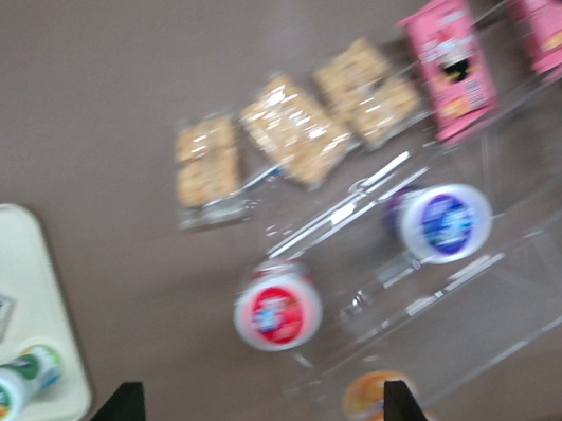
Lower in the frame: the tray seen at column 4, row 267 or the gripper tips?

the gripper tips

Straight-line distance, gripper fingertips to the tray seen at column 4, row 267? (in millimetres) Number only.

442

